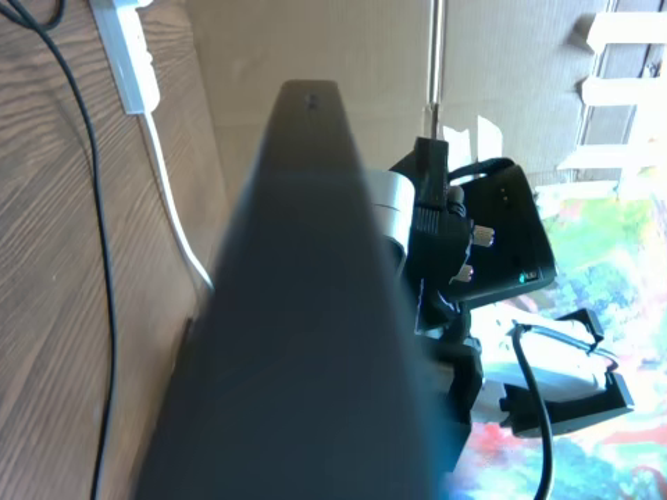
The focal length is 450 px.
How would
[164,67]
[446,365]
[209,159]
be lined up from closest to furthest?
[446,365]
[164,67]
[209,159]

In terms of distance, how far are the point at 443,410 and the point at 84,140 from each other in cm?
35.6

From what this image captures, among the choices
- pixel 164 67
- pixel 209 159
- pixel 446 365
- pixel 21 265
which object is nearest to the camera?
pixel 446 365

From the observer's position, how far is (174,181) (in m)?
0.607

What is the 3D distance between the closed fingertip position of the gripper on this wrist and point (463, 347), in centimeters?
9.1

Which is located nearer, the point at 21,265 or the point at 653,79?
the point at 21,265

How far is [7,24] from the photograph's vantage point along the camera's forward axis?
28.2cm

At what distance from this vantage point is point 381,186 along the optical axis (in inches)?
4.58

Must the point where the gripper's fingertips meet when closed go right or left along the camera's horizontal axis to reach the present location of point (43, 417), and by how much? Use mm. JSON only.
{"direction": "left", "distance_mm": 183}

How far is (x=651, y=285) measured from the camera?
3.928ft

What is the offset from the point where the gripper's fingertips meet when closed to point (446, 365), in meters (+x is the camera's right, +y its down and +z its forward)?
(0.048, 0.008, 0.071)

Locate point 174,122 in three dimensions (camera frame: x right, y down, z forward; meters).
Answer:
(-0.228, -0.182, 0.632)

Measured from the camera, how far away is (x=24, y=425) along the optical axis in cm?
26.4

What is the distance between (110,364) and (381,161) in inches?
27.65

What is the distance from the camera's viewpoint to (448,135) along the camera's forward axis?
0.942 m

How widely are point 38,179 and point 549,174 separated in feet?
3.235

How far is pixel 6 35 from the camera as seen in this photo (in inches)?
11.01

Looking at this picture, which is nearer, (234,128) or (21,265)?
(21,265)

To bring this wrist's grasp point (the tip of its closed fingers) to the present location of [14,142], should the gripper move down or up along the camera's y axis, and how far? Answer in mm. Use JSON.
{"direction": "up", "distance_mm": 104}

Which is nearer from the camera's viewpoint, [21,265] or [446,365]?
[446,365]

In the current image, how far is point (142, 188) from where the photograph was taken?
48.8 centimetres

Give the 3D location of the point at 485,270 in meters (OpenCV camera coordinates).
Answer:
(0.069, 0.009, 0.209)

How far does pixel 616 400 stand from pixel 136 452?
427 millimetres

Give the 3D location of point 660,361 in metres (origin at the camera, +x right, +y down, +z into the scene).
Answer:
(0.955, 0.327, 1.368)

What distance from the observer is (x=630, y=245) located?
3.683ft

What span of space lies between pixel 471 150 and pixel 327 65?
354 millimetres

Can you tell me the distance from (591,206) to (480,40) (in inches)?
18.89
